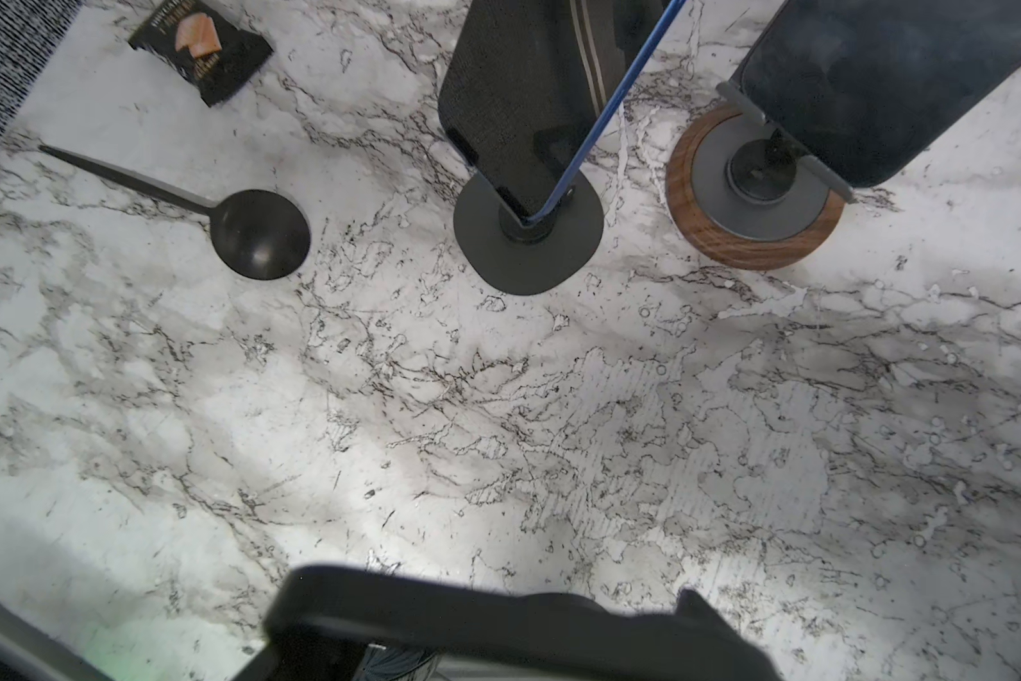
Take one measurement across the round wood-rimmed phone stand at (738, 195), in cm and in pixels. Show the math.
Physical span ~ 9.2 cm
Edge pixels: (679, 140), (804, 256)
Span in pixels = sqrt((804 - 679)**2 + (256 - 140)**2) = 171 px
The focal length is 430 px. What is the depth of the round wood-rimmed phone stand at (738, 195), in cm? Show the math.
Distance = focal length * physical span / span in pixels = 430 * 9.2 / 171 = 23.1 cm
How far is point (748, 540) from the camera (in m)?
0.213
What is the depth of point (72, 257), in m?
0.278
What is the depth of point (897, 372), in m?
0.222
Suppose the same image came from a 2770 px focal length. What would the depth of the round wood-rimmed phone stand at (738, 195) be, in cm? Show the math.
Distance = focal length * physical span / span in pixels = 2770 * 9.2 / 171 = 149.0 cm
